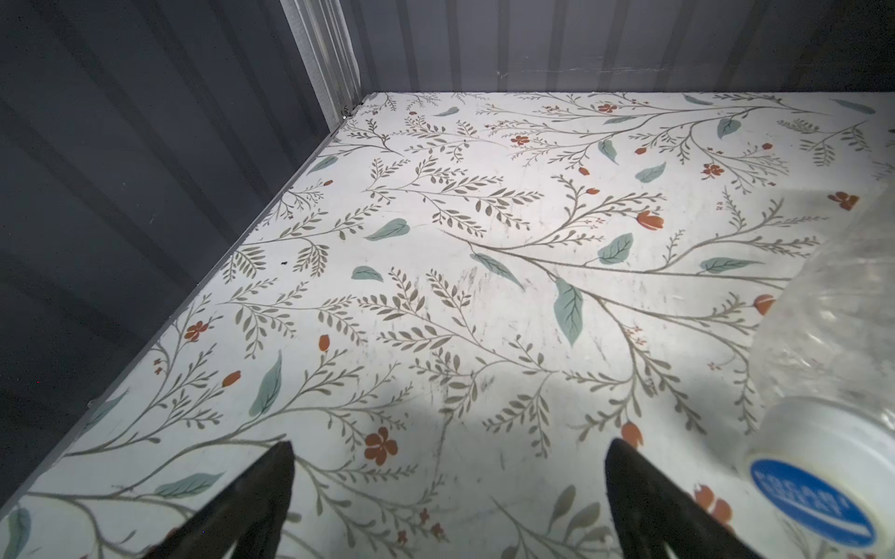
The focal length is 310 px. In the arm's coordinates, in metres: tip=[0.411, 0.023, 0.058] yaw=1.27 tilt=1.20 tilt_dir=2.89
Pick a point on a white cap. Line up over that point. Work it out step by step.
White cap: pixel (812, 490)
Going straight down, the gripper lands at: (457, 491)
Gap right in the image ~ 0.105 m
Gap up in the image ~ -0.008 m
Image right, in the arm's axes = (cos(yaw), sin(yaw)) = (cos(1.27), sin(1.27)) = (0.296, 0.955)
Image up, in the arm's axes = (-sin(yaw), cos(yaw)) = (-0.955, 0.296)
Move = gap right * image right + gap up * image up = 0.105 * (0.296, 0.955) + (-0.008) * (-0.955, 0.296) = (0.039, 0.098) m
Goal = tip + move = (0.411, 0.023) + (0.039, 0.098) = (0.450, 0.121) m
Distance to move = sqrt(0.039**2 + 0.098**2) = 0.105 m
Lined up before the move (within 0.02 m)? 0.105 >= 0.02, so no
